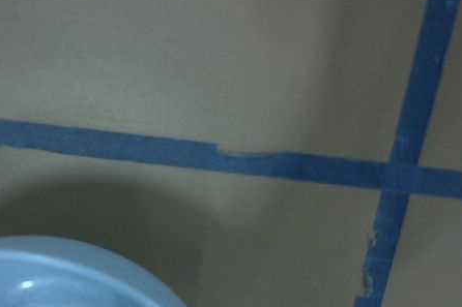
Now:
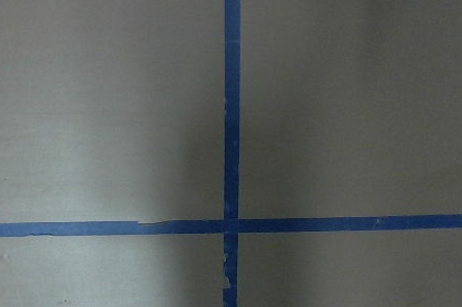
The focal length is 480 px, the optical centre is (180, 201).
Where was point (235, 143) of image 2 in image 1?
[451, 2]
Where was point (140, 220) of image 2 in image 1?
[223, 143]
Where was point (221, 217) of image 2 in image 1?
[385, 158]
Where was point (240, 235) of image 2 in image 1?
[415, 198]
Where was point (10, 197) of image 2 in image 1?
out of view
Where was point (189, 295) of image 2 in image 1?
[290, 299]
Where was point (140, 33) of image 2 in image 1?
out of view
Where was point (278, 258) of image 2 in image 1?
out of view
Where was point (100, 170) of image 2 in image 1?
[161, 27]
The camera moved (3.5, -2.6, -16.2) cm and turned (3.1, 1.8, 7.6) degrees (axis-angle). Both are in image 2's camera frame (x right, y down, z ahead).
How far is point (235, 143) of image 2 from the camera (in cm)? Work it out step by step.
In image 1: (451, 2)
Lens distortion: small
Corrected for the turn = (451, 2) rotated by (-3.1, -1.8, -7.6) degrees = (400, 3)
Shift in x = 400 − 235 = 165 px
Pixels from centre = 400 − 180 = 220 px
Depth = (focal length × move right − pixels from centre × move ahead) ÷ shift = (480 × 3.5 − 220 × (-16.2)) ÷ 165 = (1680 − (-3564)) ÷ 165 = 5244 ÷ 165 = 31.8 cm
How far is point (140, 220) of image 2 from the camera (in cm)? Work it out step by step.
In image 1: (223, 143)
Lens distortion: small
Corrected for the turn = (223, 143) rotated by (-3.1, -1.8, -7.6) degrees = (201, 165)
Shift in x = 201 − 140 = 61 px
Pixels from centre = 201 − 180 = 21 px
Depth = (focal length × move right − pixels from centre × move ahead) ÷ shift = (480 × 3.5 − 21 × (-16.2)) ÷ 61 = (1680 − (-340.2)) ÷ 61 = 2020.2 ÷ 61 = 33.1 cm
